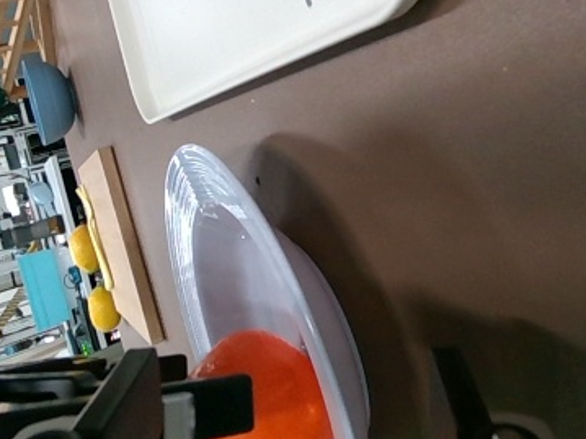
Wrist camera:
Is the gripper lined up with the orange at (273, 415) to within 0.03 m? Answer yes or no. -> No
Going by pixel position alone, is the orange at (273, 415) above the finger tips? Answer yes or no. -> No
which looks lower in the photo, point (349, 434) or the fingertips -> Point (349, 434)
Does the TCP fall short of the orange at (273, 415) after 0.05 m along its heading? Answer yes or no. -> Yes
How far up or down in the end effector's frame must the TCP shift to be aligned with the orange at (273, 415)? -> Down by 0.055 m
